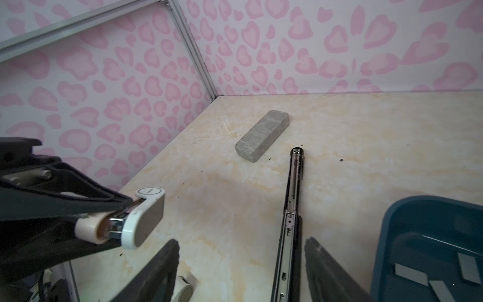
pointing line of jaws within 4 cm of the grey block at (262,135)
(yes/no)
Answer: No
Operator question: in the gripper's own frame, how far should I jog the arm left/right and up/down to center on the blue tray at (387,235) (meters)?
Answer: right: 0.158, then down: 0.069
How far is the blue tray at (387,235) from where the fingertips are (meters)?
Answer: 0.183
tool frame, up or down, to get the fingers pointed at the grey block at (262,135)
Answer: down
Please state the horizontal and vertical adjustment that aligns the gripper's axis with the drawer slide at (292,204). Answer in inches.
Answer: right: 3.6, then down: 4.6
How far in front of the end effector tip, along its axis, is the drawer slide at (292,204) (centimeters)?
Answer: 15.5
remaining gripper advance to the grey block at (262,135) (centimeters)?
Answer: 33.7
